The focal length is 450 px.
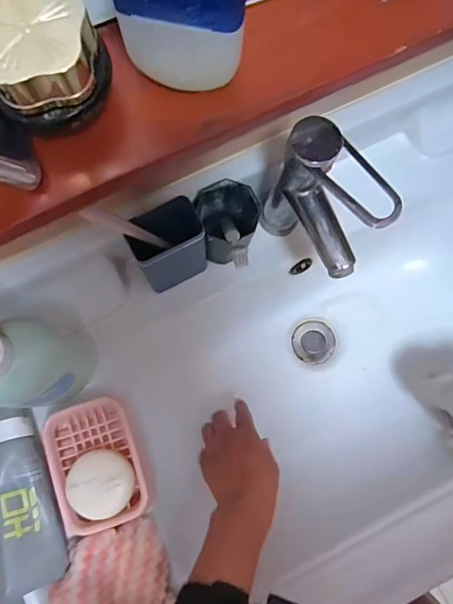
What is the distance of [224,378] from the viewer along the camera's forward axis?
2.036ft

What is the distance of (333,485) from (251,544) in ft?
0.716

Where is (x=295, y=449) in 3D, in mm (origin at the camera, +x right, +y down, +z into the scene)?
(94, 199, 602)

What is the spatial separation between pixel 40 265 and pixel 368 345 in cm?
42.4

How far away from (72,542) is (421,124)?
596 mm

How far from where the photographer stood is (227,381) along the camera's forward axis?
621mm

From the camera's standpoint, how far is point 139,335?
57.9 centimetres

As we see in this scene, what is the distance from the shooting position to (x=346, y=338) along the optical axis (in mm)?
624

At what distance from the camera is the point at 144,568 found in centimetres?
42.9

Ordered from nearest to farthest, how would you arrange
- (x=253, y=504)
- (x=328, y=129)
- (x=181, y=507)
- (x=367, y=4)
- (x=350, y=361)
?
(x=367, y=4), (x=328, y=129), (x=253, y=504), (x=181, y=507), (x=350, y=361)

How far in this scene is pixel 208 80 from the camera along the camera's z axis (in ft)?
0.752

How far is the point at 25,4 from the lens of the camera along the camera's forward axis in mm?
196

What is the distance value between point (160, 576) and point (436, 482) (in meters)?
0.343

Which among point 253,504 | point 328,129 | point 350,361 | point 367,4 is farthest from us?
point 350,361

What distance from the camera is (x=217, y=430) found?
0.495m

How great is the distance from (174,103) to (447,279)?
0.452 metres

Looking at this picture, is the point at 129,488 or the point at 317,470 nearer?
the point at 129,488

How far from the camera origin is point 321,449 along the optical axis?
1.966 feet

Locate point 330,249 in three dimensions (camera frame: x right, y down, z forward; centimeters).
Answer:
(9.7, -4.8, 42.2)

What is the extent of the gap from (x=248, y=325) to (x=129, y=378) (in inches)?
7.07

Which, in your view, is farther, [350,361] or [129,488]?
[350,361]

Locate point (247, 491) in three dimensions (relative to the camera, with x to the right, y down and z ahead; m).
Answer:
(0.021, 0.182, 0.428)

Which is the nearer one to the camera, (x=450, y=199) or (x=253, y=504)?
(x=253, y=504)
